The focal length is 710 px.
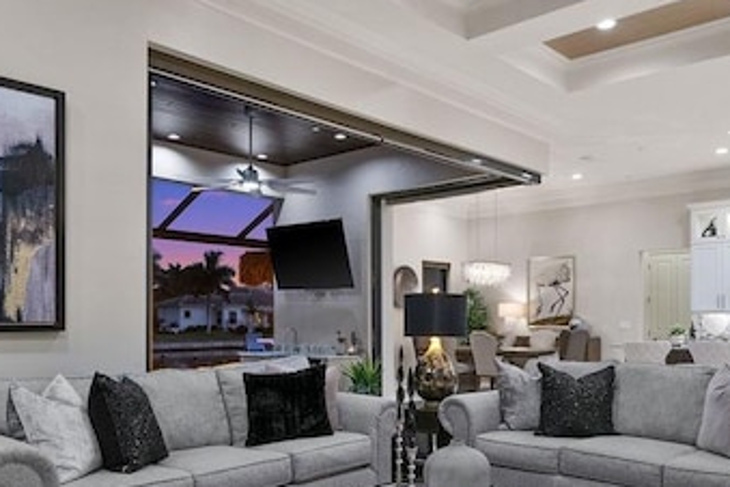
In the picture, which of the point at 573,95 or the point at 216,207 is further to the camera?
the point at 216,207

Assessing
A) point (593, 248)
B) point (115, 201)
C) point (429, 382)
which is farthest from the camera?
point (593, 248)

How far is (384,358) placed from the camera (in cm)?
817

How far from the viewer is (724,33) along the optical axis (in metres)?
5.58

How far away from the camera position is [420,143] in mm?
6463

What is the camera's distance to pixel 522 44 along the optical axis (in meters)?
5.47

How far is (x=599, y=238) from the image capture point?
11094 mm

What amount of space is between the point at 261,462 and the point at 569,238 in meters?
8.99

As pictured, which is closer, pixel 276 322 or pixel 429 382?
pixel 429 382

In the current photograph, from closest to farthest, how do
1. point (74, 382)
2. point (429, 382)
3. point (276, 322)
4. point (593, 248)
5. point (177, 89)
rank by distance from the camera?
point (74, 382)
point (429, 382)
point (177, 89)
point (276, 322)
point (593, 248)

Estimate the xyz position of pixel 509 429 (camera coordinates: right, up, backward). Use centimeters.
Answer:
(91, -117, -428)

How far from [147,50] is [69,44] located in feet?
1.57

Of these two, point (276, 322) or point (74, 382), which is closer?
point (74, 382)

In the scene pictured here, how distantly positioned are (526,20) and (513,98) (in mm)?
1646

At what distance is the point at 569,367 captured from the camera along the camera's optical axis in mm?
4409

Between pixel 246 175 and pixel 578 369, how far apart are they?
4555 millimetres

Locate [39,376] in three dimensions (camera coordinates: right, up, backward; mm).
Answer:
(-1694, -706, -3781)

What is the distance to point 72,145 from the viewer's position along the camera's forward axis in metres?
4.03

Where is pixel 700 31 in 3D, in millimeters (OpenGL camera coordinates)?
(2696, 1682, -5667)

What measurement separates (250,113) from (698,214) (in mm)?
6509

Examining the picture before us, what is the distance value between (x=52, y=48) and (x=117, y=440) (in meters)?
2.13

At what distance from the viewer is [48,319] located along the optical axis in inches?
150

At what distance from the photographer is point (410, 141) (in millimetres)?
6369
